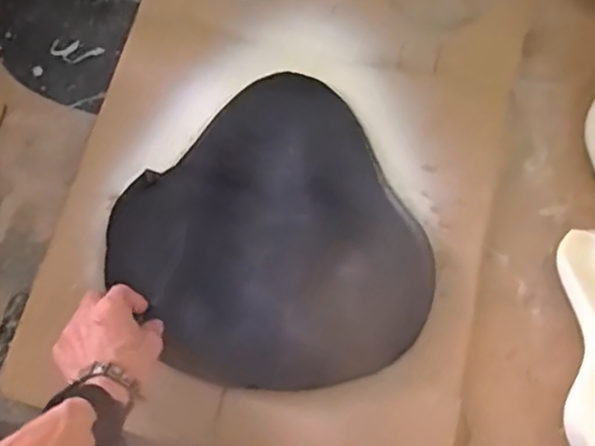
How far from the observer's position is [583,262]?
652mm

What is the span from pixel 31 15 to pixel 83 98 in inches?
5.49

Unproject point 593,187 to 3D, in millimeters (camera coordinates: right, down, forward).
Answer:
(334, -40, 710)

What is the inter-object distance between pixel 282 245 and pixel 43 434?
30.6 centimetres

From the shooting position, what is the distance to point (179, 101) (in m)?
0.783

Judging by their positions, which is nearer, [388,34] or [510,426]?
[510,426]

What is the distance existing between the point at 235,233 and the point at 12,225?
0.902 ft

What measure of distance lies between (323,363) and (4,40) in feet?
1.885

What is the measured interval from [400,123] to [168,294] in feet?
1.096

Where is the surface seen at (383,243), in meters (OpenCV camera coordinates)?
(0.091, 0.022, 0.676)

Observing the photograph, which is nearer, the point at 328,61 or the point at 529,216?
the point at 529,216

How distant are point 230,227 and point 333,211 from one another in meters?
0.113

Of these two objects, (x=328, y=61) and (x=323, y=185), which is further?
(x=328, y=61)

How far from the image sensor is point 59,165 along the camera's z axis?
791mm

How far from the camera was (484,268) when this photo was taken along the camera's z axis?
2.280ft

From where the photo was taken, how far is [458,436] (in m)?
0.650

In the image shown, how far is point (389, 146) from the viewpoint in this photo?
0.755 m

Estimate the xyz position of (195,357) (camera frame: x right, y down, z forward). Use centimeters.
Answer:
(-10.8, 14.3, 68.7)

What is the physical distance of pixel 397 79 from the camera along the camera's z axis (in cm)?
78.2

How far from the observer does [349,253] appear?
0.681 metres

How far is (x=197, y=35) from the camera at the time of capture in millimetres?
816
